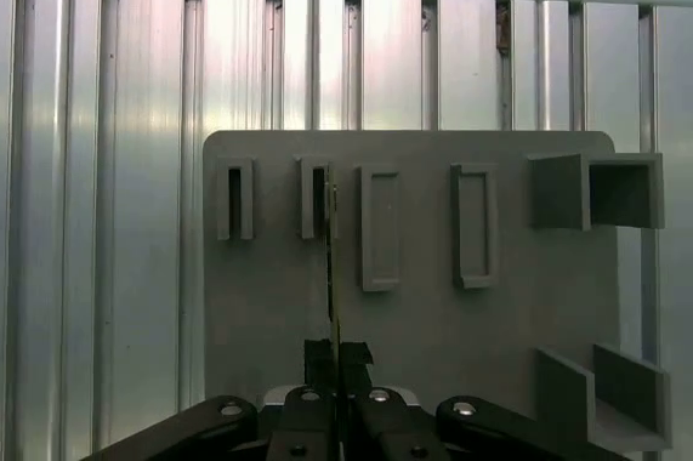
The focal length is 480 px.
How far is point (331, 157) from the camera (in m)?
0.230
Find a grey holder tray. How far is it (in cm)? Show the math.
Pixel: (476, 267)
Opposite edges: (206, 289), (617, 291)
Span in the image = √((617 − 206)² + (291 − 289)²) = 411 px
True span ≈ 20.5 cm
Depth = focal length × true span / span in the image = 480 × 20.5 / 411 = 23.9 cm
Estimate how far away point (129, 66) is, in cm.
23.4
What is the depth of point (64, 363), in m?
0.226
